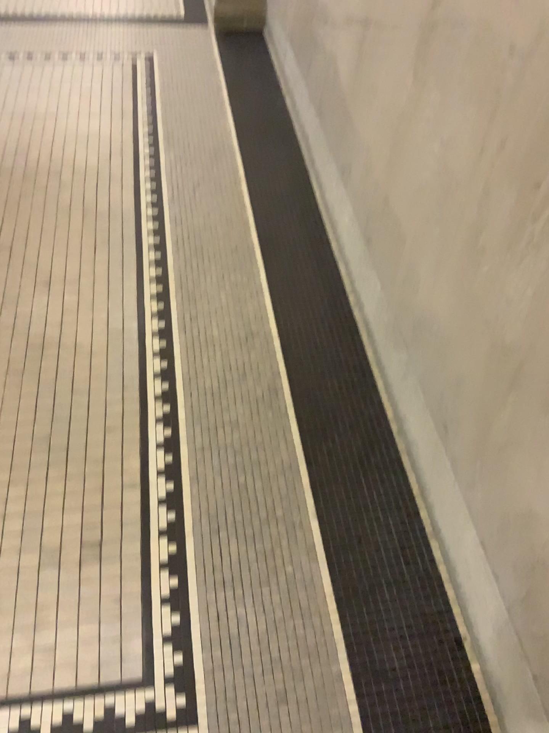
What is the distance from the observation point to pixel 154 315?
1.90 meters

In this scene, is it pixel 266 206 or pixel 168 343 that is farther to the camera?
pixel 266 206

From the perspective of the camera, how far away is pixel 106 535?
4.69 ft

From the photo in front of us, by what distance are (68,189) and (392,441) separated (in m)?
1.51

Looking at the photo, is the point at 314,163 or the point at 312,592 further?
the point at 314,163

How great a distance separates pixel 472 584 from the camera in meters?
1.30

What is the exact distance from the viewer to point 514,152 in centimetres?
100

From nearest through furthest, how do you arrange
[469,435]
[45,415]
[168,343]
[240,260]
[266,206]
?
1. [469,435]
2. [45,415]
3. [168,343]
4. [240,260]
5. [266,206]

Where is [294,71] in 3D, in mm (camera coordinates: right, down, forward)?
(78, -1218, 2537)

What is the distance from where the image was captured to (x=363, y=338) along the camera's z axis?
6.22ft

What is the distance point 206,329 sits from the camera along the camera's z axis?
187 cm

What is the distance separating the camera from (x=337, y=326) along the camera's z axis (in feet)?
6.32

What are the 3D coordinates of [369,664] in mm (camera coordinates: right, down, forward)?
(199, 639, 1300)

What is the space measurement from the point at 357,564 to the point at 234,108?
209 cm

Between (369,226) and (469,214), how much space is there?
24.0 inches

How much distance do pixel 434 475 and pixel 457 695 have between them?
46 centimetres

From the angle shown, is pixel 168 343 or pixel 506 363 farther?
pixel 168 343

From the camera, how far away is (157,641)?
1.29 m

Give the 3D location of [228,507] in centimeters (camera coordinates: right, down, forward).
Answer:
(-12, 35, 150)

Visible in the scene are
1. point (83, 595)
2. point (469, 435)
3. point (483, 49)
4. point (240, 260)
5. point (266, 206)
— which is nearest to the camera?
point (483, 49)

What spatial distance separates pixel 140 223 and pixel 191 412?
0.85 meters

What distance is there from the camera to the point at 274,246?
214cm

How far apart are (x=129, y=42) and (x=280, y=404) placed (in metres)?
2.30
